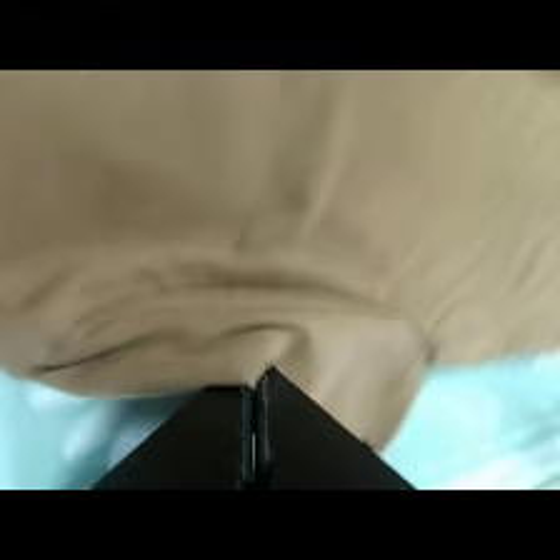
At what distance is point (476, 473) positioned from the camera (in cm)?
43.0

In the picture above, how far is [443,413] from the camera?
368 mm

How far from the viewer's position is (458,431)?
1.275 ft

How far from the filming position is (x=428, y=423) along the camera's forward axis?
362 millimetres

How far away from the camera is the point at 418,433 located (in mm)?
360

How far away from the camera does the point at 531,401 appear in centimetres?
43.9

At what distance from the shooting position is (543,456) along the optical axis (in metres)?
0.49

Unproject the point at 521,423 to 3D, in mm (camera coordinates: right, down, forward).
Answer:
(192, 99, 443)

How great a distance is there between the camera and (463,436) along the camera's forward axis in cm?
39.6

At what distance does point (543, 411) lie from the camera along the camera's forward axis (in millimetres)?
458

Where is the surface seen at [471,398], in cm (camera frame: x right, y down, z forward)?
(13.4, 7.0, 38.2)
